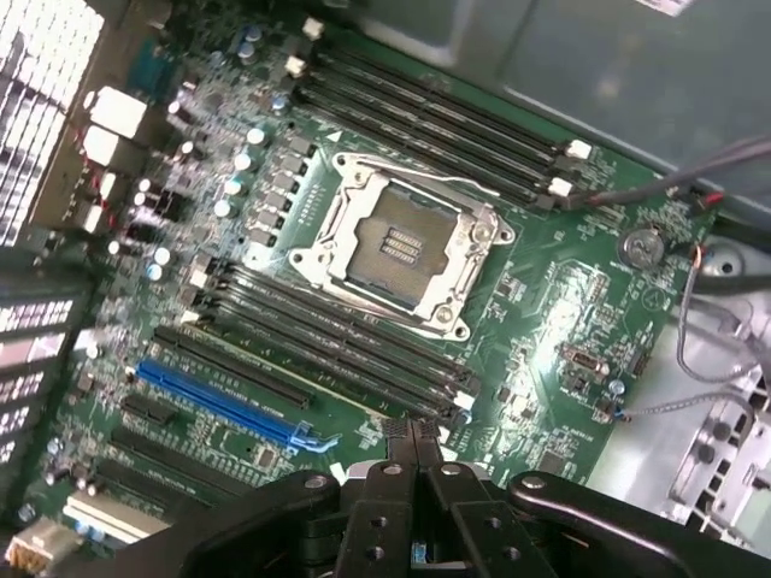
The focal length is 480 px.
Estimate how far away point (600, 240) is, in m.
0.249
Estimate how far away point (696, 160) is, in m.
0.225
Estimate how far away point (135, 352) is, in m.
0.260
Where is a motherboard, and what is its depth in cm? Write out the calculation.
Pixel: (352, 252)
Endpoints: (102, 238), (598, 455)
Size in the image = √((598 − 102)² + (455 − 238)²) = 541 px
Actual size ≈ 29.4 cm
Depth = focal length × actual size / size in the image = 480 × 29.4 / 541 = 26.1 cm
